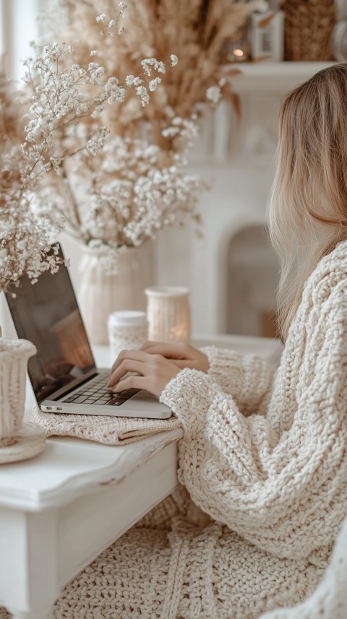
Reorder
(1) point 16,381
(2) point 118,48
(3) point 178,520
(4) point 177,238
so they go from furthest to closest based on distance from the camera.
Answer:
(4) point 177,238 → (2) point 118,48 → (3) point 178,520 → (1) point 16,381

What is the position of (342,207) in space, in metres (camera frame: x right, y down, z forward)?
(0.26, -0.16, 1.09)

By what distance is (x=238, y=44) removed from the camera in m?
1.99

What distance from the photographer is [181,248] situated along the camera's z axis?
7.51 ft

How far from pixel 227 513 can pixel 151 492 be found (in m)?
0.11

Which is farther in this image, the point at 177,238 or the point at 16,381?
the point at 177,238

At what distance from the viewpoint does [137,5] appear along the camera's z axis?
157 centimetres

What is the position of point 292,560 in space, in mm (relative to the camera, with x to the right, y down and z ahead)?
(169, 357, 999)

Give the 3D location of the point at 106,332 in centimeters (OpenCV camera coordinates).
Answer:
(-16, 6, 172)

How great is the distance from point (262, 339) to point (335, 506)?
3.37ft

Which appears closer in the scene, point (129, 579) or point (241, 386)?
point (129, 579)

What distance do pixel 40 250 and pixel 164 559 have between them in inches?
19.7

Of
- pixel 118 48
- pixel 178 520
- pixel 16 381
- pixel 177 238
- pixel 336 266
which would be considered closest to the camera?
pixel 16 381

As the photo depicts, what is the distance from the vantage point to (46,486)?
0.78m

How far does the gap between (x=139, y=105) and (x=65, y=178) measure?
24 cm

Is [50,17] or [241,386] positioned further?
[50,17]

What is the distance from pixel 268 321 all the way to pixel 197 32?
3.60 feet

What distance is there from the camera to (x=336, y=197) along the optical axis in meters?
1.09

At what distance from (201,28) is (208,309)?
888mm

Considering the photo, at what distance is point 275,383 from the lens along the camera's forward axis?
1.14 meters

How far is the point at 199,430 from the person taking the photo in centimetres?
103

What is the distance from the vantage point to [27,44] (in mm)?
1748

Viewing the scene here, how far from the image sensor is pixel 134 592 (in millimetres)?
1009
